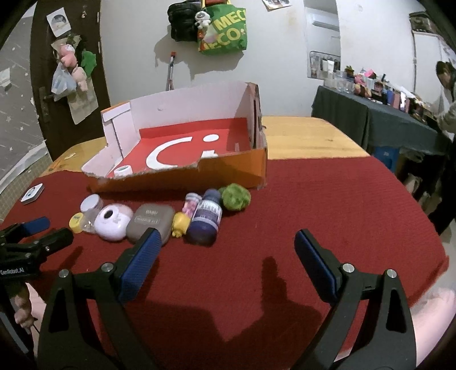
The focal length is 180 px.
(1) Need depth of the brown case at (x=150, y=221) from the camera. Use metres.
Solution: 0.160
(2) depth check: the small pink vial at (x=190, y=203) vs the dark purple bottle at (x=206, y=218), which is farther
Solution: small pink vial
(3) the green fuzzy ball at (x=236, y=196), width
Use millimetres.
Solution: 32
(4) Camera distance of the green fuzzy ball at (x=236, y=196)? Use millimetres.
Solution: 176
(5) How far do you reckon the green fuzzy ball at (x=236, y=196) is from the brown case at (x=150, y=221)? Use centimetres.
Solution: 9.0
